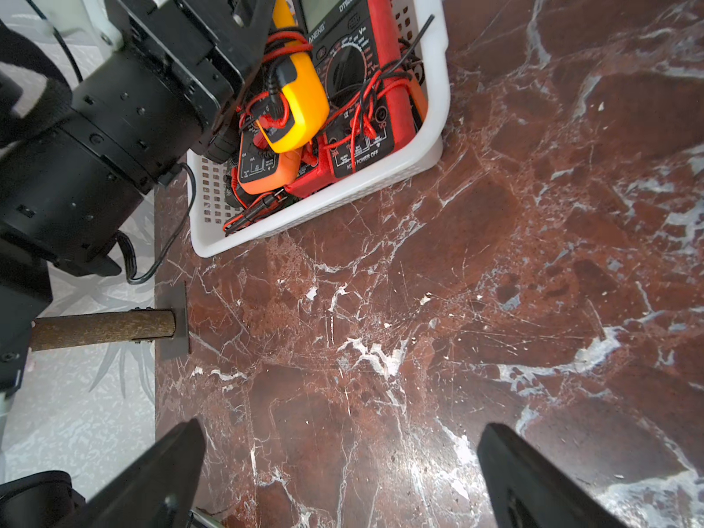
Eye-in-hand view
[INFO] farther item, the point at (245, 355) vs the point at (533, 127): the point at (245, 355)
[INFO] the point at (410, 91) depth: 0.25m
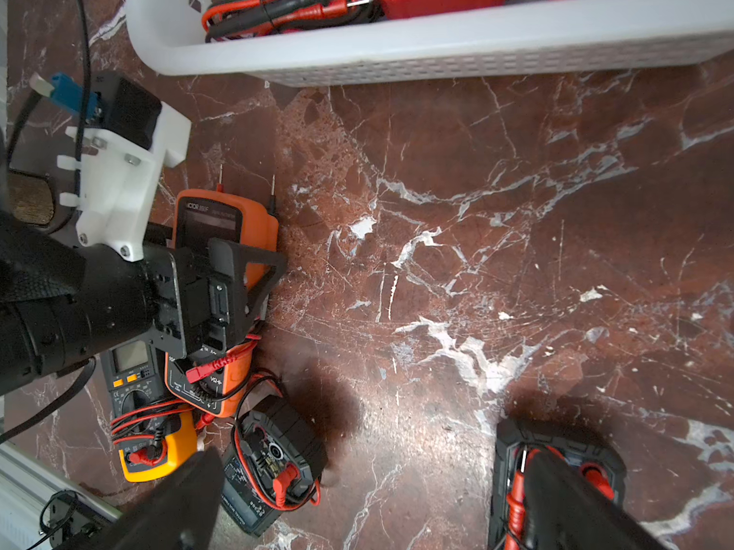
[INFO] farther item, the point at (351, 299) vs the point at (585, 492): the point at (351, 299)
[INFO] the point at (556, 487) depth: 0.08m
